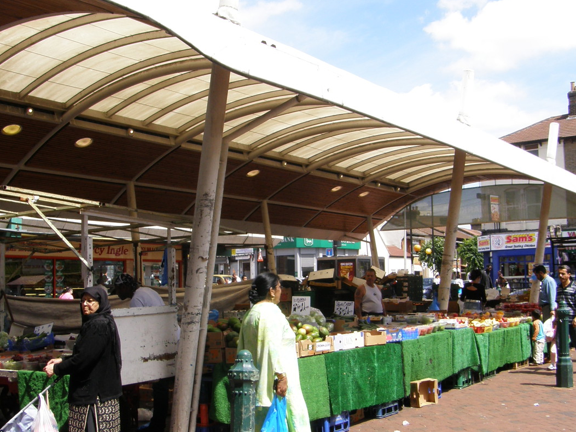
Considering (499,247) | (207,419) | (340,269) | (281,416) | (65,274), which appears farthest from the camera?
(499,247)

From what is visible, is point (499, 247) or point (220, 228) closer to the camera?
point (220, 228)

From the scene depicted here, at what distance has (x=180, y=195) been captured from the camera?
15073 mm

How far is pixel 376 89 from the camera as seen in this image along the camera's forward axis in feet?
26.7

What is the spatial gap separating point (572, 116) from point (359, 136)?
35.5 m

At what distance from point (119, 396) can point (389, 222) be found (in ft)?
54.8

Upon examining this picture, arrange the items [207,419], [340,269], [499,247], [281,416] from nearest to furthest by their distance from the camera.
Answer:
1. [281,416]
2. [207,419]
3. [340,269]
4. [499,247]

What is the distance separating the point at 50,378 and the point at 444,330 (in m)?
6.15

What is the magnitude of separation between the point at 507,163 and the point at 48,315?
317 inches

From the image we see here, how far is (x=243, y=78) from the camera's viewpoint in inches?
366

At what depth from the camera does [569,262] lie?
18.6 meters

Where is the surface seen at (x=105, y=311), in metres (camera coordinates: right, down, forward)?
(-1.56, 0.82, 5.46)

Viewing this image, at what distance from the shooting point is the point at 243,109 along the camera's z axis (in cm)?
1050

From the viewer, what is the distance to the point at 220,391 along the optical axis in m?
6.54

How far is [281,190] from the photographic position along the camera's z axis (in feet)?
54.7

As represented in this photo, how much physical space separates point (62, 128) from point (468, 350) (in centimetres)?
756

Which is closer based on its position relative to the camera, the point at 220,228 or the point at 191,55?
the point at 191,55

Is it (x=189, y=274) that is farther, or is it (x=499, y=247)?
(x=499, y=247)

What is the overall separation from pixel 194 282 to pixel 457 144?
5.16 m

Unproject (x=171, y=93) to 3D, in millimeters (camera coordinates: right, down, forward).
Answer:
(-1876, -1961, 10415)

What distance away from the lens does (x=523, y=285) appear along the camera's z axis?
120 feet

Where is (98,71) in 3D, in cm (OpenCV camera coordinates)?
(-274, -208, 937)

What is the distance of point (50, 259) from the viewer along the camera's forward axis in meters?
18.1
